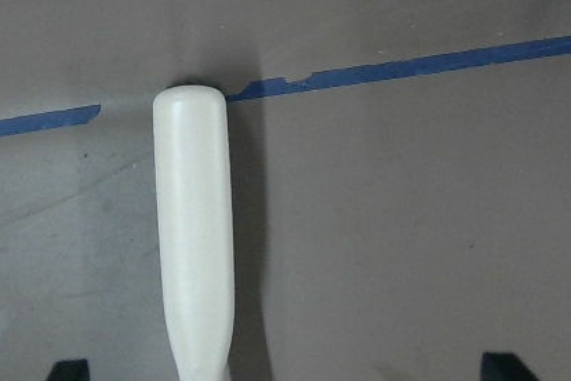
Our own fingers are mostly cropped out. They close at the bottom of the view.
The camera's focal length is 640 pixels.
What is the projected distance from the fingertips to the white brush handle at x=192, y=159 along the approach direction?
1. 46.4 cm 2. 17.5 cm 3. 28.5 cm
2

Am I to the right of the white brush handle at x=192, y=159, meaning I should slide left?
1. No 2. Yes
2

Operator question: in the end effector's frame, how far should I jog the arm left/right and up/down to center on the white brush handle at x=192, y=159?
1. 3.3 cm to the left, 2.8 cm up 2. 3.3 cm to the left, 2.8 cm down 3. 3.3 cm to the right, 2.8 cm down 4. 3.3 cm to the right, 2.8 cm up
1

